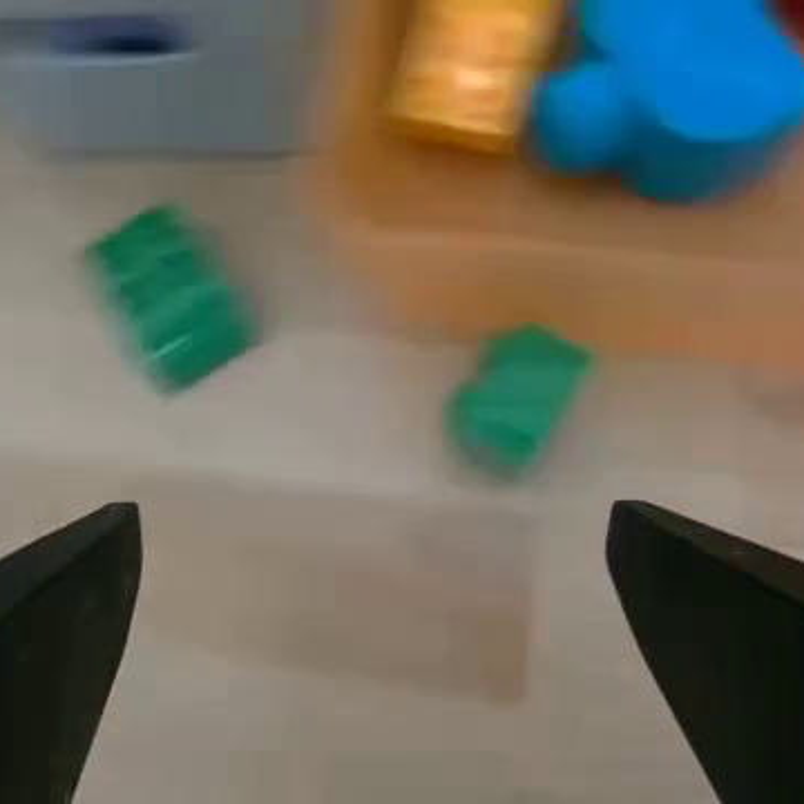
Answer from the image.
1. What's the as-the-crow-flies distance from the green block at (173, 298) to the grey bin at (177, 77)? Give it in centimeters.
6.0 centimeters.
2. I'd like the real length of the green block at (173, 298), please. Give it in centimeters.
5.1 centimeters.
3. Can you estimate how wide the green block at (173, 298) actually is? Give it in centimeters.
3.3 centimeters.
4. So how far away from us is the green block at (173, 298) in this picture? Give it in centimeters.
21.0 centimeters.
